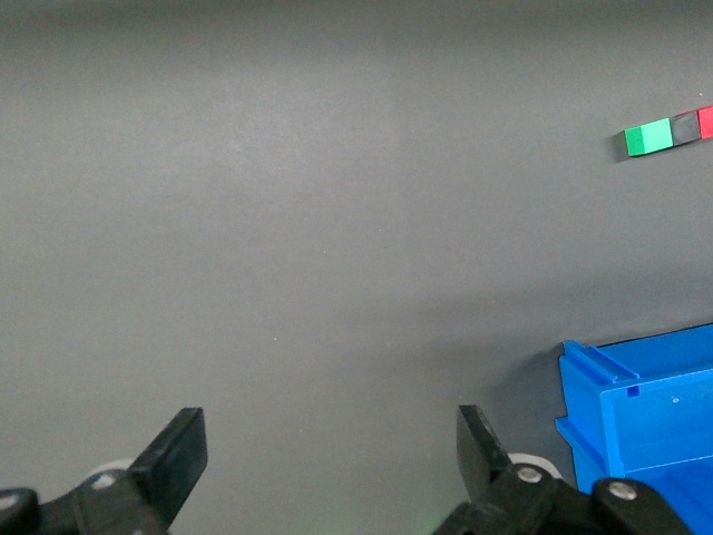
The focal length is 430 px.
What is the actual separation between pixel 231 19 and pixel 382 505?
709 millimetres

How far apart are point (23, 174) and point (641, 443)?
94.8cm

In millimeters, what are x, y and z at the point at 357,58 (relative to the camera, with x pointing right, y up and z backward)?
(-4, 274, -550)

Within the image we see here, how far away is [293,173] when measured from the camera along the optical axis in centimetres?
57.3

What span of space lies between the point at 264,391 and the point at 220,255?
8.04 inches

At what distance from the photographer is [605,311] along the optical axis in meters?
0.599

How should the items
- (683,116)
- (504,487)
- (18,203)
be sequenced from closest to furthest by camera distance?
(504,487), (683,116), (18,203)

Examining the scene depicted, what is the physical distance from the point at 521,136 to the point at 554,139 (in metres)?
0.043

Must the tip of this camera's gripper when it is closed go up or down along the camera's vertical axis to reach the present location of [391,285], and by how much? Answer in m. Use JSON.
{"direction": "up", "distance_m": 0.044}

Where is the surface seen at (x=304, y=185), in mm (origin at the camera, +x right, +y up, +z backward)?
(-74, 115, -576)

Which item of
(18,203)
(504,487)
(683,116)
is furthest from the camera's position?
(18,203)

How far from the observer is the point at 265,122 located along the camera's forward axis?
1.847 feet

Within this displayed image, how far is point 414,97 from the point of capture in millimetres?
557

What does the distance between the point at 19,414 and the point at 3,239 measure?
10.13 inches

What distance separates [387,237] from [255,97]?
251 mm

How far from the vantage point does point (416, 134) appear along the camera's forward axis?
1.852 ft

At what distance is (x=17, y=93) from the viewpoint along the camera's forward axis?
1.833ft

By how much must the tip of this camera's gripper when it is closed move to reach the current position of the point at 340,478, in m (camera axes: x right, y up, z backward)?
(-0.019, -0.246, -0.477)

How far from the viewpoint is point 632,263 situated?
0.589 meters

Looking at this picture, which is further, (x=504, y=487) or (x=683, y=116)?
(x=683, y=116)

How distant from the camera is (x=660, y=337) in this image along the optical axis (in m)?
0.595

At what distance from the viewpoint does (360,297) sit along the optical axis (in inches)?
23.57

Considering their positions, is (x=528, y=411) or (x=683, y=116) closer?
(x=683, y=116)

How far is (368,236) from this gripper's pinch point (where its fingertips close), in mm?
436

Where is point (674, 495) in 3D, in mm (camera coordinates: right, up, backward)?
(438, -311, -598)

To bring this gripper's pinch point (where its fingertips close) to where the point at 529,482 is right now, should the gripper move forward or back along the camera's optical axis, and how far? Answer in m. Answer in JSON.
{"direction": "back", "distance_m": 0.062}

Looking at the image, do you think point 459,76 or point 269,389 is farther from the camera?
point 269,389
